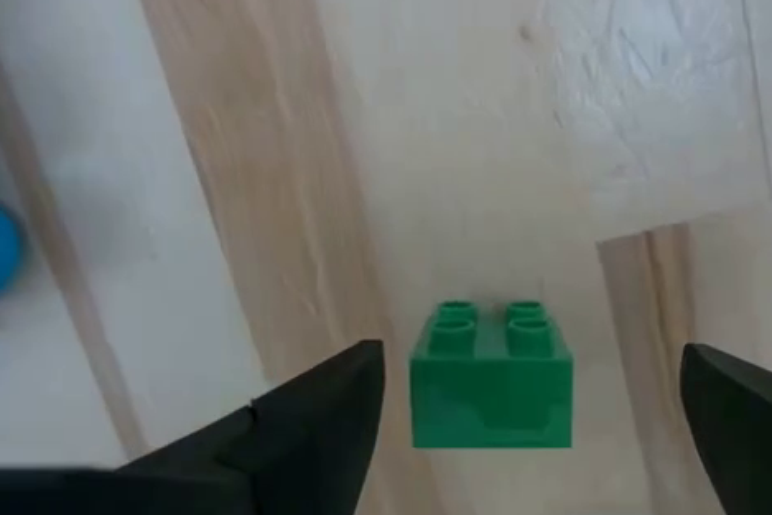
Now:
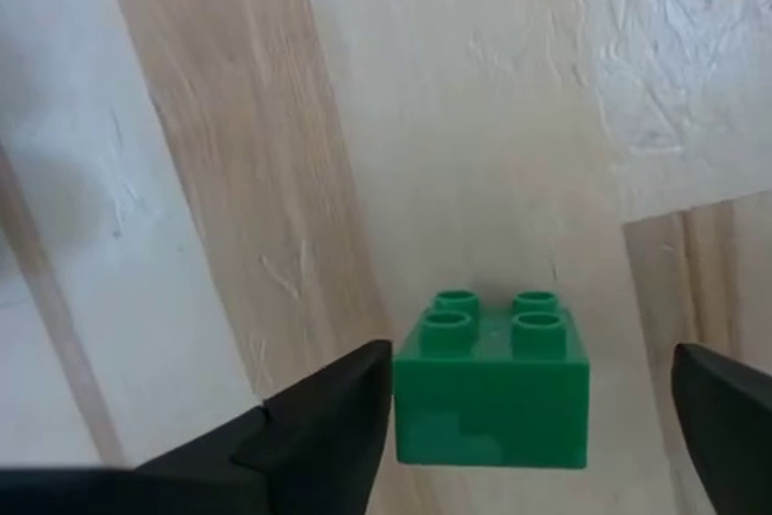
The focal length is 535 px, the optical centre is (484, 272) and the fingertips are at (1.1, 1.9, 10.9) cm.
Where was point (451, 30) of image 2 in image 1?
[451, 81]
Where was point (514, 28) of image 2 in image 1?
[504, 79]
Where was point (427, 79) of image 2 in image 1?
[430, 122]
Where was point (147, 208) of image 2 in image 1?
[178, 232]
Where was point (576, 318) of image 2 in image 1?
[560, 322]
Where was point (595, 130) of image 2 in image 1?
[573, 165]
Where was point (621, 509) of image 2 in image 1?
[601, 485]
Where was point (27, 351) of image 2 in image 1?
[59, 358]
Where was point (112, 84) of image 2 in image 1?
[149, 123]
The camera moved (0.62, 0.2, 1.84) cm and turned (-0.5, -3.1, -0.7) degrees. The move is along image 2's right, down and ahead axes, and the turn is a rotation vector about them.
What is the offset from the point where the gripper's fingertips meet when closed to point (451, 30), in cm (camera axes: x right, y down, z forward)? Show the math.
In image 1: (451, 81)
Lens distortion: small
Corrected for the turn = (451, 81) rotated by (0.5, 3.1, 0.7) degrees = (482, 76)
Shift in y = 76 - 30 = 46 px
Pixels from centre = 76 - 272 = -196 px
Depth = (focal length * move down - pixels from centre * move ahead) / shift = (535 * 0.2 - (-196) * 1.84) / 46 = (107 - (-360.64)) / 46 = 467.64 / 46 = 10.2 cm
Right of the camera = (x - centre x) * depth / focal length = (451 - 484) * 10.2 / 535 = -0.6 cm
Down from the camera = (y - centre y) * depth / focal length = (30 - 272) * 10.2 / 535 = -4.6 cm
Offset = (right, down, depth) - fingertips = (-0.6, -4.6, 10.2) - (1.1, 1.9, 10.9) = (-1.7, -6.5, -0.7) cm
If I closed now, would that point be between the fingertips? no
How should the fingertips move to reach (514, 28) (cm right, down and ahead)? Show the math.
In image 1: (504, 79)
Lens distortion: small
Corrected for the turn = (504, 79) rotated by (0.5, 3.1, 0.7) degrees = (536, 73)
Shift in y = 73 - 28 = 45 px
Pixels from centre = 73 - 272 = -199 px
Depth = (focal length * move down - pixels from centre * move ahead) / shift = (535 * 0.2 - (-199) * 1.84) / 45 = (107 - (-366.16)) / 45 = 473.16 / 45 = 10.5 cm
Right of the camera = (x - centre x) * depth / focal length = (514 - 484) * 10.5 / 535 = 0.6 cm
Down from the camera = (y - centre y) * depth / focal length = (28 - 272) * 10.5 / 535 = -4.8 cm
Offset = (right, down, depth) - fingertips = (0.6, -4.8, 10.5) - (1.1, 1.9, 10.9) = (-0.5, -6.7, -0.4) cm
If I closed now, would that point be between the fingertips? no
